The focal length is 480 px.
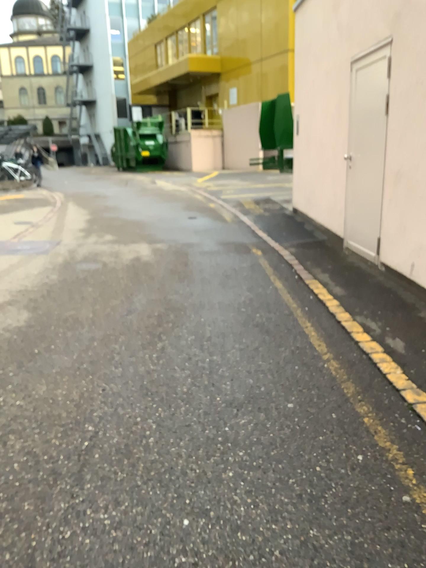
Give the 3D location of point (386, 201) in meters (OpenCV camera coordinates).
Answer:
(1.61, -0.70, 4.41)

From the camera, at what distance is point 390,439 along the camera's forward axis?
224 centimetres

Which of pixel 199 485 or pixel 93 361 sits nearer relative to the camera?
pixel 199 485

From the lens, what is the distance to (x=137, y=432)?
2268mm

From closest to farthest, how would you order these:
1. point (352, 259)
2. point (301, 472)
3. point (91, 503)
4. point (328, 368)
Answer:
point (91, 503) < point (301, 472) < point (328, 368) < point (352, 259)

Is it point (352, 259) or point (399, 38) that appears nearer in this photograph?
point (399, 38)

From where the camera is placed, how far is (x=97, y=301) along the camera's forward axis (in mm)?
4027

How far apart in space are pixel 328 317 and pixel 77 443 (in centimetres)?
221

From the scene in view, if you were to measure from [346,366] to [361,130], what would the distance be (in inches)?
118

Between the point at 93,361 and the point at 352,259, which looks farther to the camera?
the point at 352,259

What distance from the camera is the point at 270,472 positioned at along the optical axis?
6.60ft

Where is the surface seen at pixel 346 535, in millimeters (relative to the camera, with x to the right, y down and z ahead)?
(478, 917, 1698)

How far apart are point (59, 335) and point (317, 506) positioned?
2.20 m

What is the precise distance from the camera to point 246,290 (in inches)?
169

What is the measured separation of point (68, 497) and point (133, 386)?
2.90 feet

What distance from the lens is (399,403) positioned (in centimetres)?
253

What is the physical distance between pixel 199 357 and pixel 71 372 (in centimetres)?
79

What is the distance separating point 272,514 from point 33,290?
10.9 ft

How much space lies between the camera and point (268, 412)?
245cm

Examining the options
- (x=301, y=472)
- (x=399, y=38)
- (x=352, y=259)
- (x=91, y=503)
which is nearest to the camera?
(x=91, y=503)

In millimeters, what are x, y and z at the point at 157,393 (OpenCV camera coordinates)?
(-301, 635, 2627)

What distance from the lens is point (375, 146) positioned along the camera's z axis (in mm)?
4707

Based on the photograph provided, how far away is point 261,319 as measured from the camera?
3656mm
